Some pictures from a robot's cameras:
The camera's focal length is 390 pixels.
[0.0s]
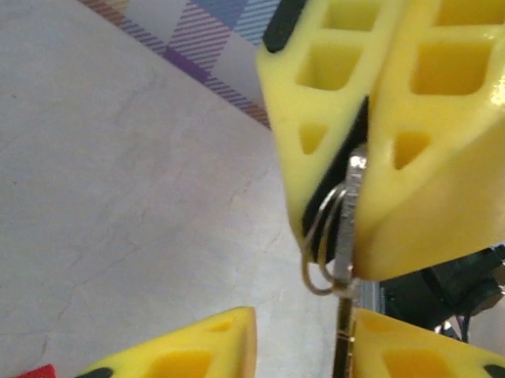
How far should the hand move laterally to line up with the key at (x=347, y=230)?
0.6 cm right.
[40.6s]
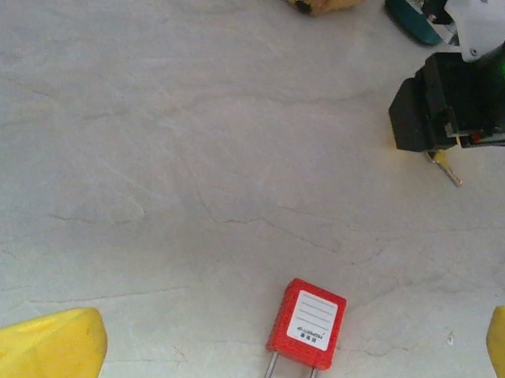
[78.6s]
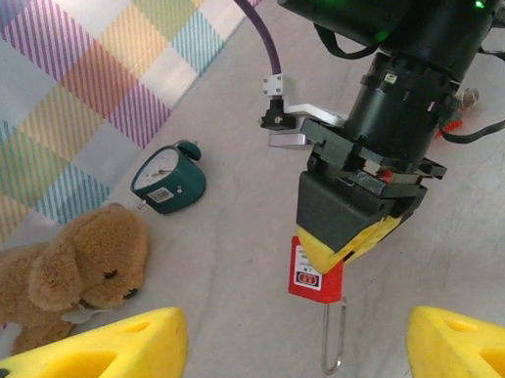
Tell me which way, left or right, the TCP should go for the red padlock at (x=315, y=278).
Right.
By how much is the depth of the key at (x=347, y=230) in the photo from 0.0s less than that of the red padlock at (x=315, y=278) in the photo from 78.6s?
23.0 cm.
